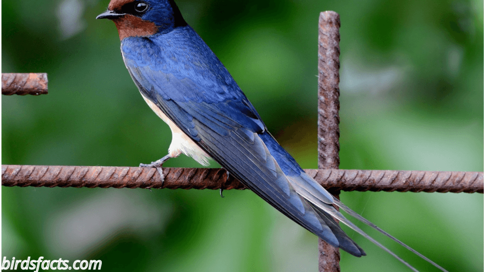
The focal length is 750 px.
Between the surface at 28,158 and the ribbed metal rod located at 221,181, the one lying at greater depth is the surface at 28,158.
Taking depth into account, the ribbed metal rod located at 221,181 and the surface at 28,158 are 128 mm apart.
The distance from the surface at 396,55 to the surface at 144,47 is 143 mm.
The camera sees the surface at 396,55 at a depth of 429 mm.
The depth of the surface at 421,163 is 412 mm.
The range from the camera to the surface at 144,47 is 403 mm.
